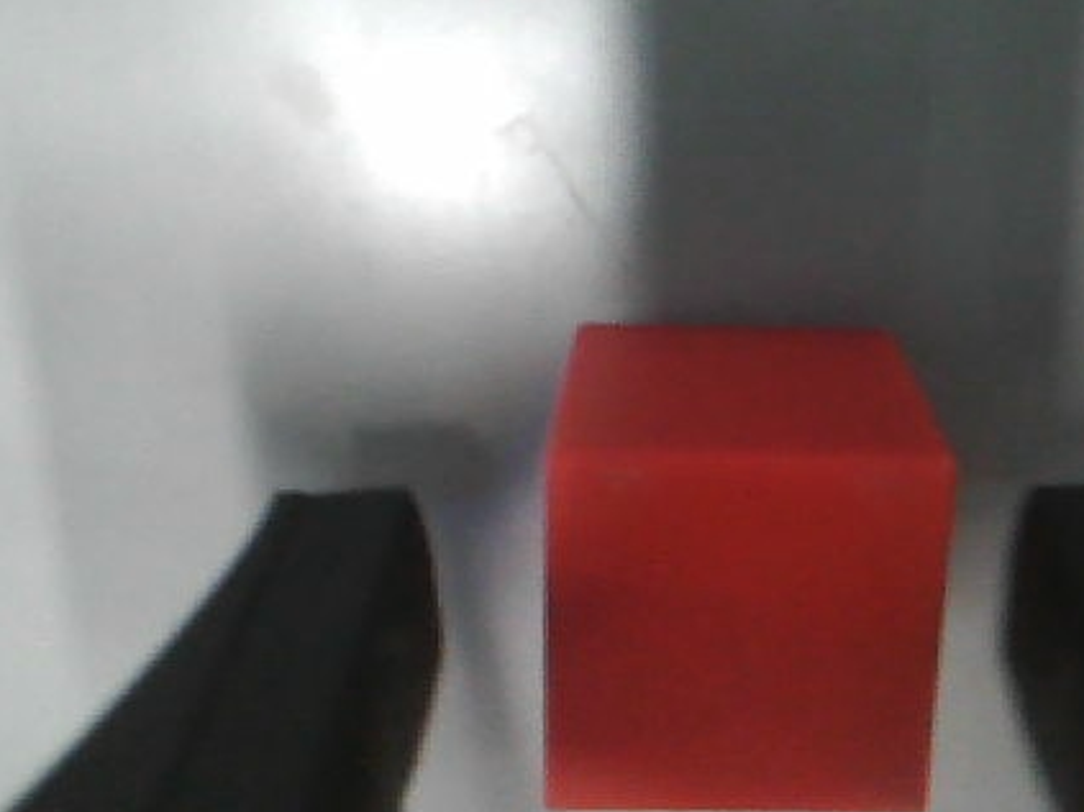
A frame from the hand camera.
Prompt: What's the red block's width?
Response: 3.4 cm.

